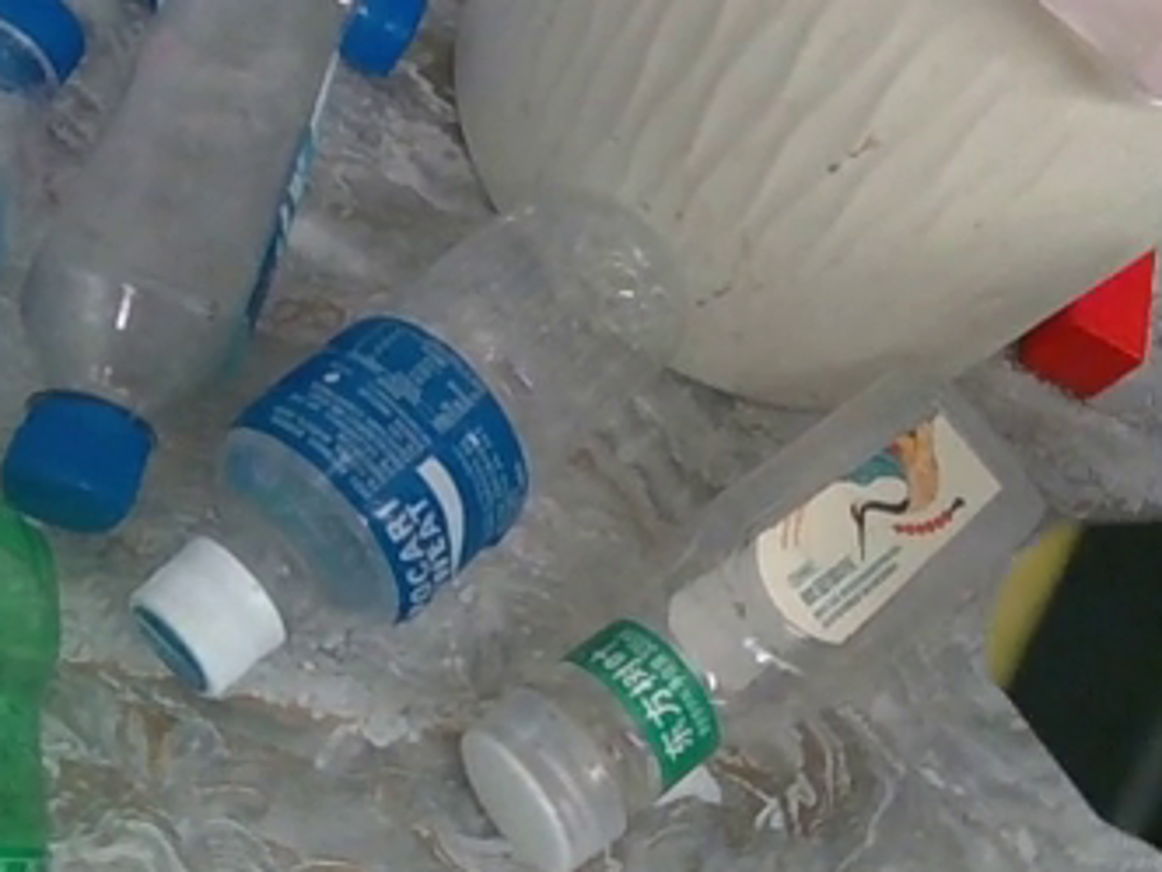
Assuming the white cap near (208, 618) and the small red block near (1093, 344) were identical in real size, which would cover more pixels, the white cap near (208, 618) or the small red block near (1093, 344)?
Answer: the white cap
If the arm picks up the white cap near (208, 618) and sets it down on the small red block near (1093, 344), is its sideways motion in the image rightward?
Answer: yes
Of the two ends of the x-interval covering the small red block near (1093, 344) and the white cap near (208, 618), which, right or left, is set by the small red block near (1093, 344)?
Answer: right
